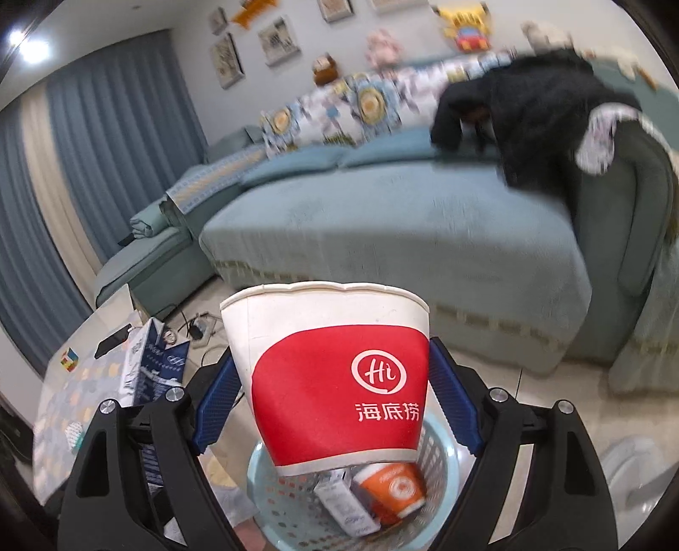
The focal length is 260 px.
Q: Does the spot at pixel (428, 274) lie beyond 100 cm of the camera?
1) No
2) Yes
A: 1
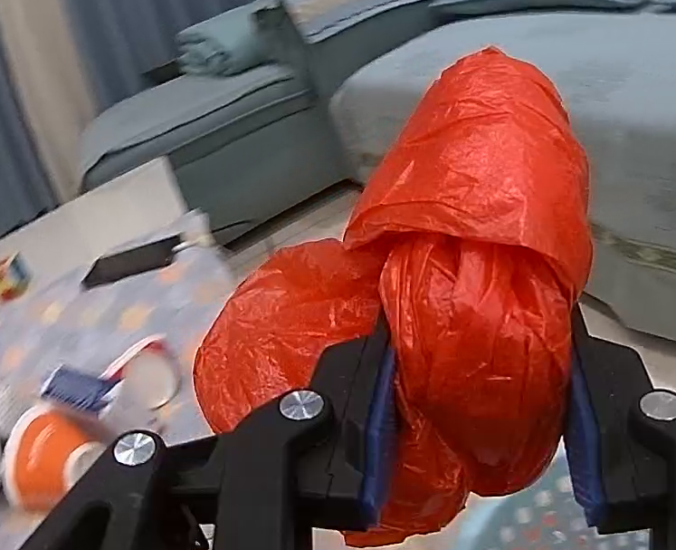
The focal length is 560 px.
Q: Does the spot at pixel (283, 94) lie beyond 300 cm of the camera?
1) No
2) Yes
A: 1
